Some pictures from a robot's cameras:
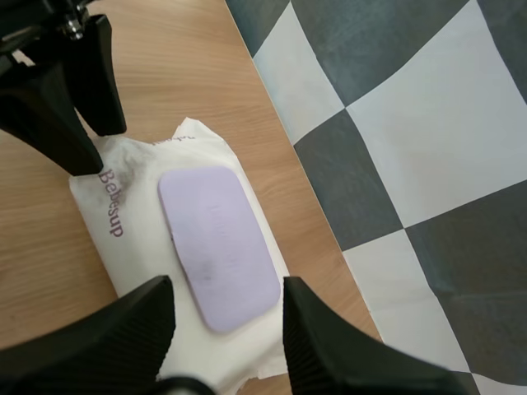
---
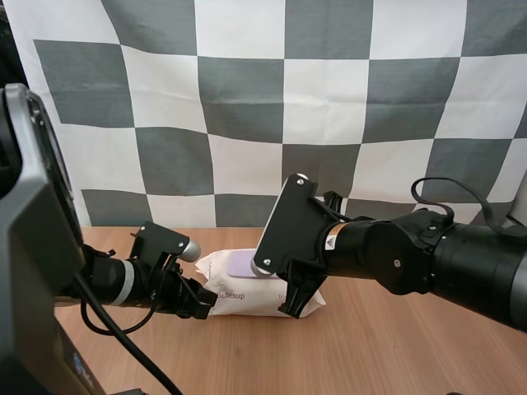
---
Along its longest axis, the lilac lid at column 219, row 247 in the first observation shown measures 0.108 m.
